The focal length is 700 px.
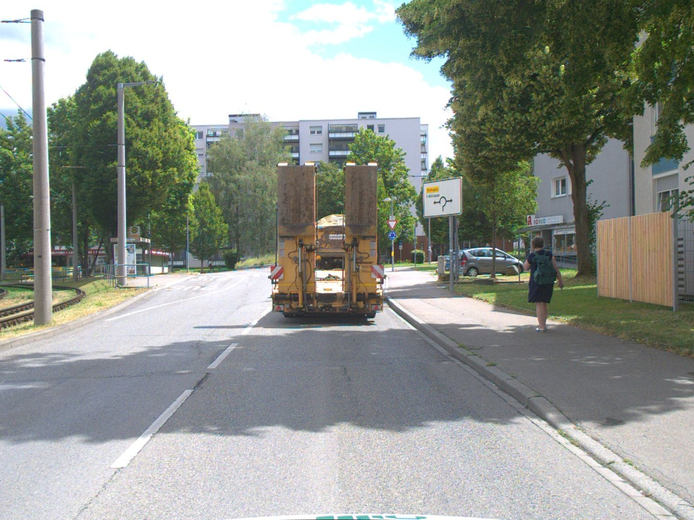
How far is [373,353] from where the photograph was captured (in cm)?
1115

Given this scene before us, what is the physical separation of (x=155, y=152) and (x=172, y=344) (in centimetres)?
3407

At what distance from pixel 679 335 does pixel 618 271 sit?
6.87 metres

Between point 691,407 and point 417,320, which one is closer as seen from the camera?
point 691,407

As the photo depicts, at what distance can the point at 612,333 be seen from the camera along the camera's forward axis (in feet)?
39.8

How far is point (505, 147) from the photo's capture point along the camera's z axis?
26481 millimetres

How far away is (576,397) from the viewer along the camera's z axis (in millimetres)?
7327

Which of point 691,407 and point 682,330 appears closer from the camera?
point 691,407

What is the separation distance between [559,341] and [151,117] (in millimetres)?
39387

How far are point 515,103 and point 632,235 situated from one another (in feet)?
36.4

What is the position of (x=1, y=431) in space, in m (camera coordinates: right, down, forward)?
(-3.08, 1.46, 6.20)

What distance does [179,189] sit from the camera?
51621 millimetres

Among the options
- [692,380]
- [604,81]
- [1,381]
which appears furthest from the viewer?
[604,81]

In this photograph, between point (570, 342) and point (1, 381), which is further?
point (570, 342)

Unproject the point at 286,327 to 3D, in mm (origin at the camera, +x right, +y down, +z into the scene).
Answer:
(-1318, 1399, 15182)

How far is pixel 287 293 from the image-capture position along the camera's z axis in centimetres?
1545

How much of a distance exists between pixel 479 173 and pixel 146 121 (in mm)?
25421

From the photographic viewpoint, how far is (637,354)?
9.80 m

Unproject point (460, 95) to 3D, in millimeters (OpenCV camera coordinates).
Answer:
(1813, -2502, 11203)

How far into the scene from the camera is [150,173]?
44.0 m

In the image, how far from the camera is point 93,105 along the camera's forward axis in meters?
44.9

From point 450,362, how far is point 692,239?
8537mm

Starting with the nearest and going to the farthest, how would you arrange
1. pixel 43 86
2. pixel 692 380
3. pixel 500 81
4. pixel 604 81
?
1. pixel 692 380
2. pixel 500 81
3. pixel 604 81
4. pixel 43 86
